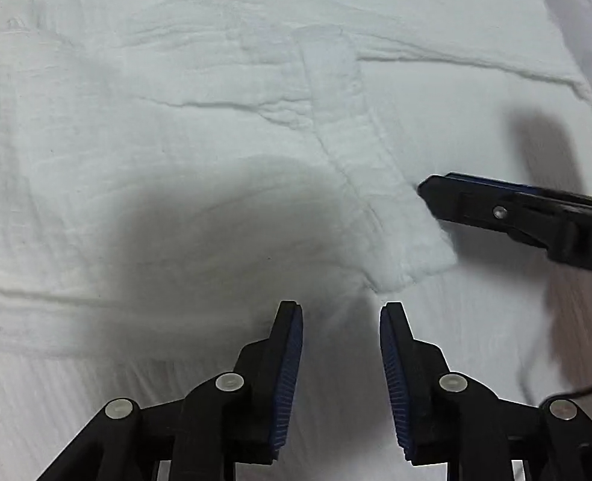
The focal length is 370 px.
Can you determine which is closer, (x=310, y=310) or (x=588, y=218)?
(x=588, y=218)

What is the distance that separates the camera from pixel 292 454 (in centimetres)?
12.6

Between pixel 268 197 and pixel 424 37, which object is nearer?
pixel 268 197

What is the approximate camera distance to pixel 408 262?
15.4 centimetres

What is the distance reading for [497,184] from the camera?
146mm

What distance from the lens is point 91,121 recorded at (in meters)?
0.137

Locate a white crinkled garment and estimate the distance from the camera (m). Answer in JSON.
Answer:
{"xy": [195, 98], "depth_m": 0.151}

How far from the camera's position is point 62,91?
0.136 meters

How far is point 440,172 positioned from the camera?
17.1cm

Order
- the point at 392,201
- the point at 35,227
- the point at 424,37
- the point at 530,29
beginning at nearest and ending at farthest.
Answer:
the point at 35,227 → the point at 392,201 → the point at 424,37 → the point at 530,29

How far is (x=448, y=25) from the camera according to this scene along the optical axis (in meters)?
0.205

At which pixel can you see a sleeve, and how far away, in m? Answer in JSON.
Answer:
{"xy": [376, 182], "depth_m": 0.160}

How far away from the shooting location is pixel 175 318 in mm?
129

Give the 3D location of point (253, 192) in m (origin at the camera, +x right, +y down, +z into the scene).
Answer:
(-0.017, -0.019, 0.147)

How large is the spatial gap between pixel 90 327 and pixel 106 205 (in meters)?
0.046

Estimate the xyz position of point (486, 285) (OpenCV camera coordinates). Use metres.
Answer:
(0.091, 0.023, 0.162)

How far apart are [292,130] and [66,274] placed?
4.36 inches

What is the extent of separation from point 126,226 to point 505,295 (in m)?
0.174

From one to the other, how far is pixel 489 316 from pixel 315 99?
13.2cm
